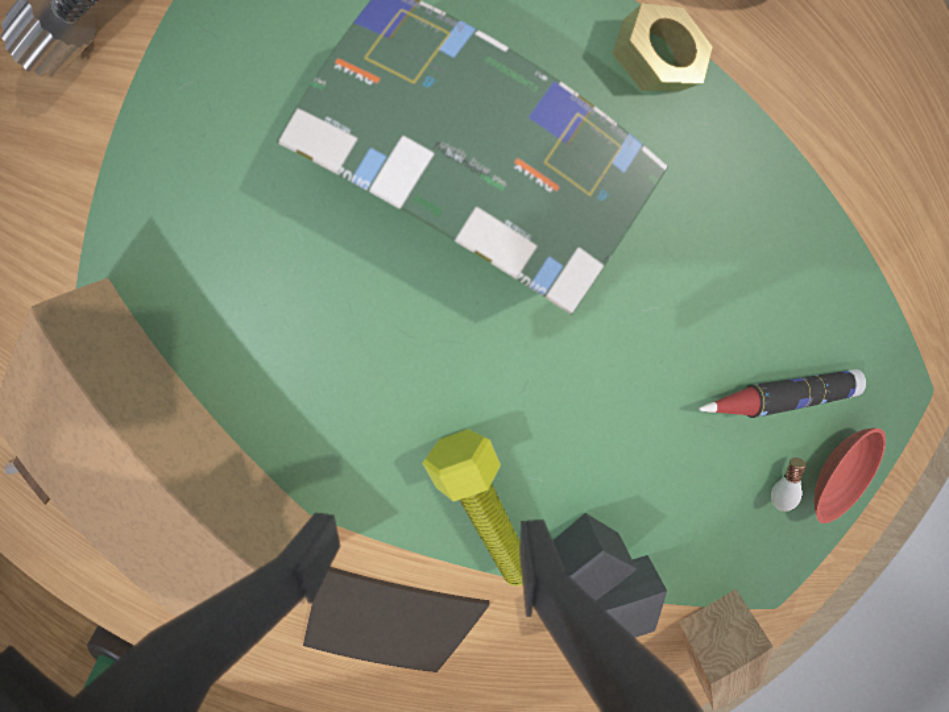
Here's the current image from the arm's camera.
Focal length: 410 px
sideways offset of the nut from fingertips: 3 inches to the right
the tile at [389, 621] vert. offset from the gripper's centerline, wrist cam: 6 inches down
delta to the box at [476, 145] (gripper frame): 0 inches to the right, 4 inches up, 1 inch forward
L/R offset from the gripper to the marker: 7 inches to the right
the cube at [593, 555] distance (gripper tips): 5 inches
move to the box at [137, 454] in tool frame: 4 inches to the left, 0 inches up, 1 inch forward
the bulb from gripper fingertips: 9 inches
